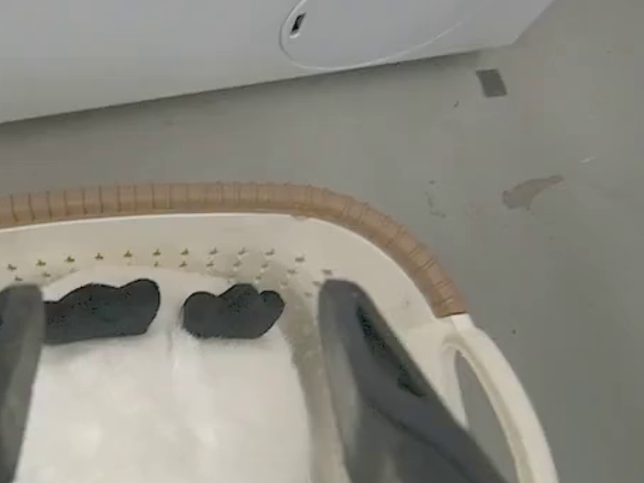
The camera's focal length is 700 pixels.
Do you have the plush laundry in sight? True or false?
true
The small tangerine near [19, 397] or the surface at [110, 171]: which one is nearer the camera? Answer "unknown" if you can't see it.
unknown
